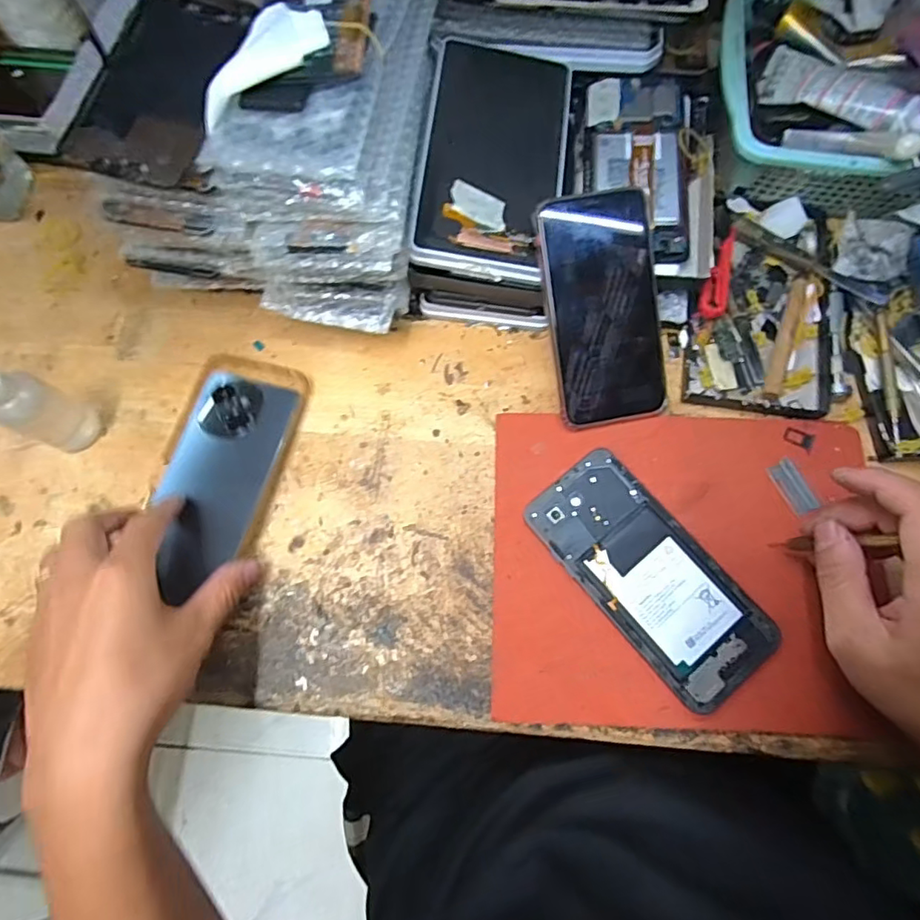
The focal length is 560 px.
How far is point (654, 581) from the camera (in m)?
0.355
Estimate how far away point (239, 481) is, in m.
0.385
